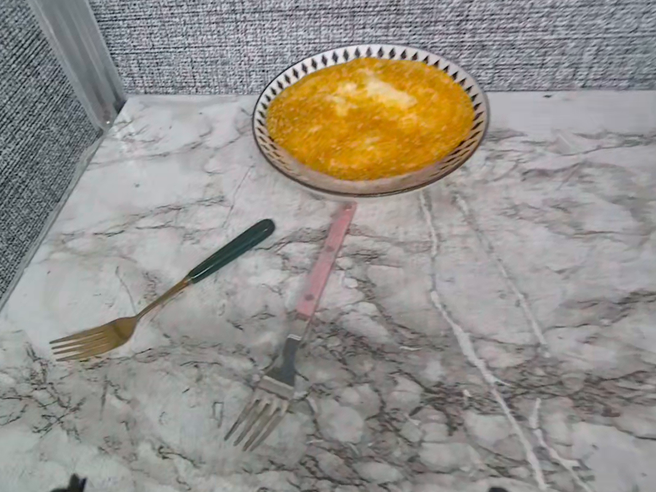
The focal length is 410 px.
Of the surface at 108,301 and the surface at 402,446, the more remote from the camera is the surface at 108,301.
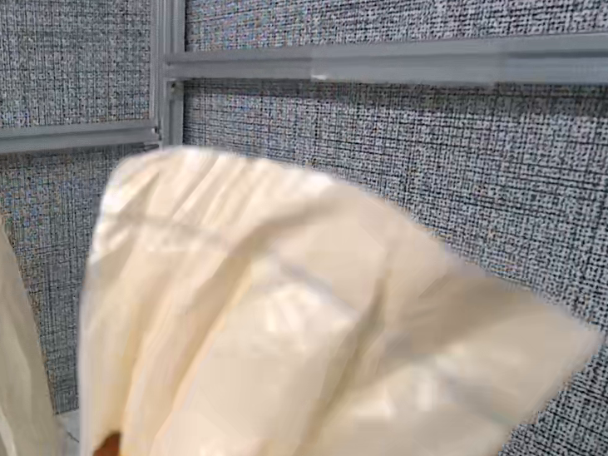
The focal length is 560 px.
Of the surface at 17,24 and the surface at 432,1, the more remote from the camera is the surface at 17,24.
